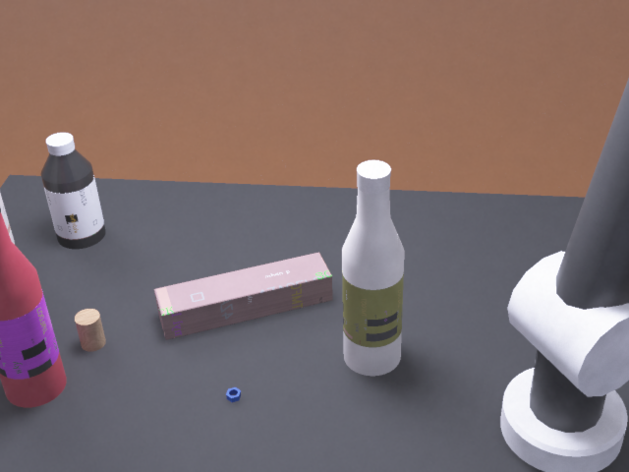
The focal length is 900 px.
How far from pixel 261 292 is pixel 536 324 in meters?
0.329

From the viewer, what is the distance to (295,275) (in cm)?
99.4

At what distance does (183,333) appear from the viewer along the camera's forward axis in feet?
3.192

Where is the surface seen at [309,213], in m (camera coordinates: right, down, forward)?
(-0.007, -0.028, 1.152)

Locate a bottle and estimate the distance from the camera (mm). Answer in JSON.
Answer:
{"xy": [11, 307], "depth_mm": 825}

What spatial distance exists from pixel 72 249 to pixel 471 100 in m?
1.940

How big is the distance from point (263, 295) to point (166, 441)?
0.643 feet

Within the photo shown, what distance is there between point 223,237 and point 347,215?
160mm

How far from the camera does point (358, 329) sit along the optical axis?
0.885 metres

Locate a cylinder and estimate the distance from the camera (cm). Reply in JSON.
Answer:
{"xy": [89, 329], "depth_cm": 94.4}

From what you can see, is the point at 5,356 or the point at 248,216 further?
the point at 248,216

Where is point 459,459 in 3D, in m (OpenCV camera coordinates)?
(0.134, 0.207, 0.827)

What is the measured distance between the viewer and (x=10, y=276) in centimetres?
81.6

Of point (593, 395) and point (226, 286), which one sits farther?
point (226, 286)

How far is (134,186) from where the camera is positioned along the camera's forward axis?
47.90 inches

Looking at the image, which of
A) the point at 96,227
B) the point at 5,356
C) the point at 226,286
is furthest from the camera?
the point at 96,227

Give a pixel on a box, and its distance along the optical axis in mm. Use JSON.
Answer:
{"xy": [243, 295], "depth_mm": 970}

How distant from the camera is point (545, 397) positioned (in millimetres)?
795

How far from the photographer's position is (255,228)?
113.0 centimetres

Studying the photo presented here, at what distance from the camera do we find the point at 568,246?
0.736m
